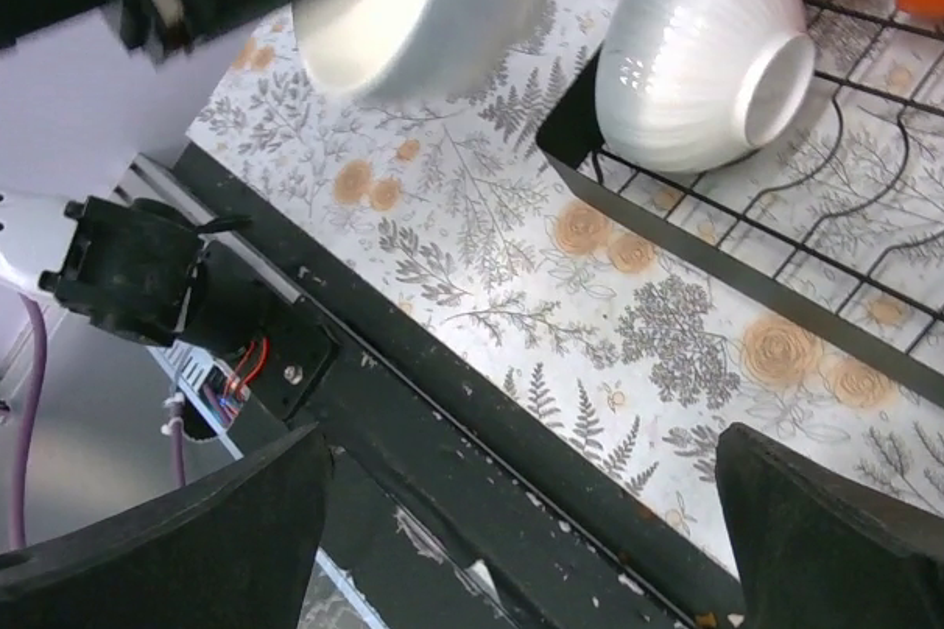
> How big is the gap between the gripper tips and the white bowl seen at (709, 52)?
about 224 millimetres
